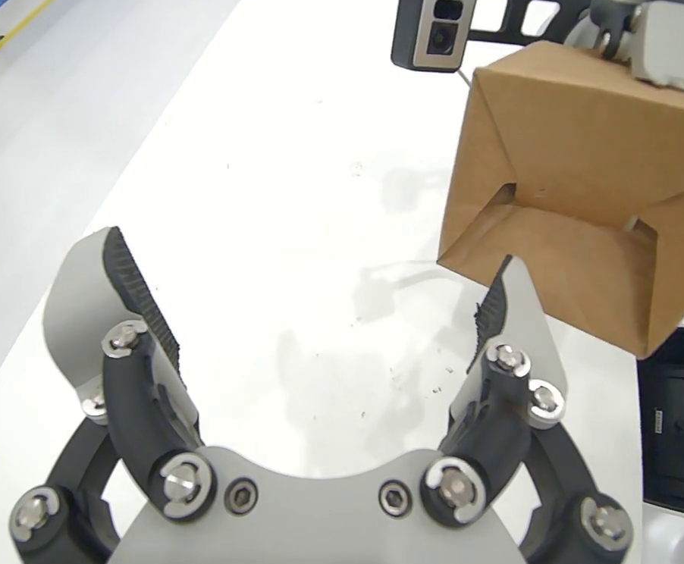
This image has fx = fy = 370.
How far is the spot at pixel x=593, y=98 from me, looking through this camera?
The spot at pixel x=593, y=98 sits 10.4 cm from the camera.
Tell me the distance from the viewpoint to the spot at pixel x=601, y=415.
From the lens, the spot at pixel x=601, y=415 is about 30.9 cm away.
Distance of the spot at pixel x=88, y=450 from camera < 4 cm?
No
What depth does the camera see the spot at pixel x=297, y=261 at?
Along the camera's viewing axis, the spot at pixel x=297, y=261 is 38.6 cm out.
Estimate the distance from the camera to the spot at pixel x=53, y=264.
Measured from the camera, the spot at pixel x=53, y=264 is 120.6 cm away.
